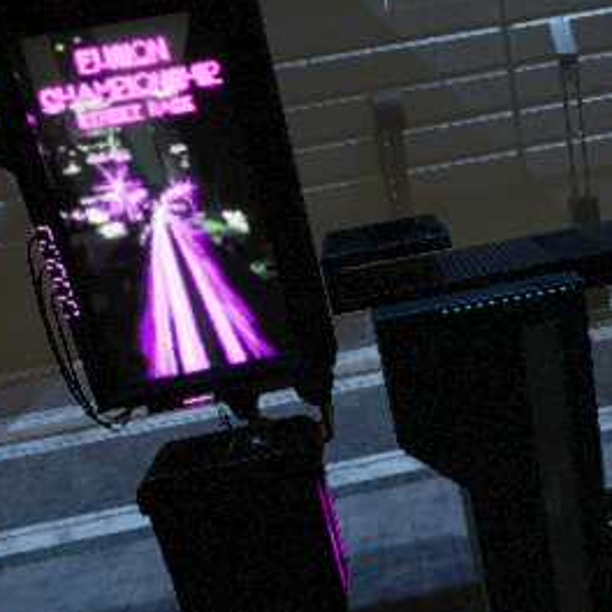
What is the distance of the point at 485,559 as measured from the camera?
19.1 ft

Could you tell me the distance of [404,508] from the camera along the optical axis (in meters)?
9.19

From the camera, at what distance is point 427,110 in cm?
1768

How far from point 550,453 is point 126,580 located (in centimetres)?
589

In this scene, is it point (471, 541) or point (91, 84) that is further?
point (471, 541)

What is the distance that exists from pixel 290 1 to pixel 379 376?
908 centimetres

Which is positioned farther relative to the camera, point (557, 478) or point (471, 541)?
point (471, 541)

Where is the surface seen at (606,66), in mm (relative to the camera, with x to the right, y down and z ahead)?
(7242, -5756, 17085)

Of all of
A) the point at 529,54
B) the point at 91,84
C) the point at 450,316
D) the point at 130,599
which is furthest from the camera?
the point at 529,54

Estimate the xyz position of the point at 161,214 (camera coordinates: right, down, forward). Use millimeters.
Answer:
(-1043, -685, 6105)

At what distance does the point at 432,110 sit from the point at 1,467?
1168 centimetres

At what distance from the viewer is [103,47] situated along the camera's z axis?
5.82 meters

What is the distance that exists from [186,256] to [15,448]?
32.9 ft

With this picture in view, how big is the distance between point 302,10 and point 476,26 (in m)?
4.04

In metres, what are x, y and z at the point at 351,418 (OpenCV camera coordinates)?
(0.83, 1.89, 12.33)

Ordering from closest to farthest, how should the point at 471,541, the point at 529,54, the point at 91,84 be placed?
the point at 91,84, the point at 471,541, the point at 529,54

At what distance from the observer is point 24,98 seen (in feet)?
19.5

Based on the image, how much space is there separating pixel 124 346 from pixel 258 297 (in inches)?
45.5

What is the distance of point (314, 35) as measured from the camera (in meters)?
17.7

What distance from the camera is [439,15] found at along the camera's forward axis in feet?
56.9

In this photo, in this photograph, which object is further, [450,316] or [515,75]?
[515,75]

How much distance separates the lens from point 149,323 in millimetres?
6342

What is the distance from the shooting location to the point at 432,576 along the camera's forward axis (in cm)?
773
